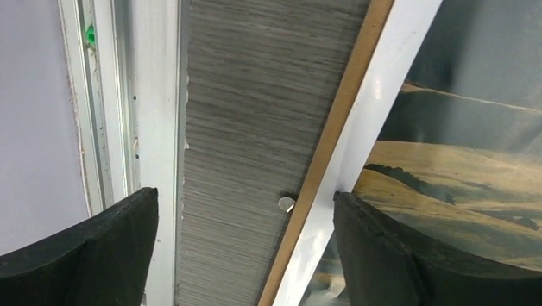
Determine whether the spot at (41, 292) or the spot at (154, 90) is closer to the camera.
the spot at (41, 292)
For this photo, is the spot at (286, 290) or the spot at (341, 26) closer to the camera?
the spot at (341, 26)
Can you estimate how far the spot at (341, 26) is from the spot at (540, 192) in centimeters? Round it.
approximately 9 centimetres
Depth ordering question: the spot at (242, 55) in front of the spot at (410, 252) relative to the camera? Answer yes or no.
no
